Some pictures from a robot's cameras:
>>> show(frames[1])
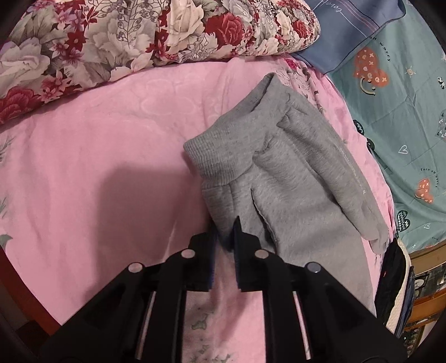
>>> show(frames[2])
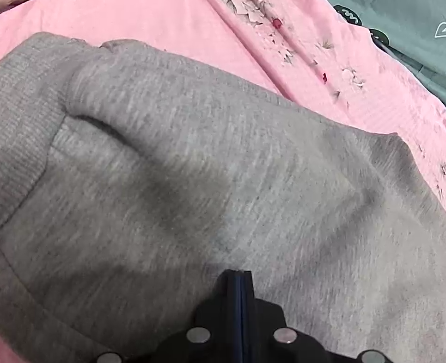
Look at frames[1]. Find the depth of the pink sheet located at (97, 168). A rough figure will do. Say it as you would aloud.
Ten centimetres.
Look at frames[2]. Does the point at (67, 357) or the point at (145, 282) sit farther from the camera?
The point at (145, 282).
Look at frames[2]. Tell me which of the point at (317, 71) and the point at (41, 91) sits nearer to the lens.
The point at (41, 91).
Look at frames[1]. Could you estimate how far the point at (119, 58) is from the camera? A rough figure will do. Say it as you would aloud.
Eleven centimetres.
